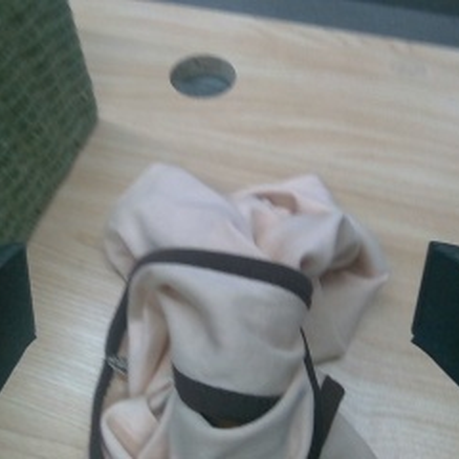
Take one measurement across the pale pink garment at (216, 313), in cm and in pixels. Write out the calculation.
Actual size: about 10.9 cm
Endpoints: (128, 311), (358, 317)
Size in the image = sqrt((358 - 128)^2 + (317 - 311)^2) = 230 px
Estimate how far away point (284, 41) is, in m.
0.331
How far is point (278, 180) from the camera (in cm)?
25.8
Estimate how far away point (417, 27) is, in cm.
131.0
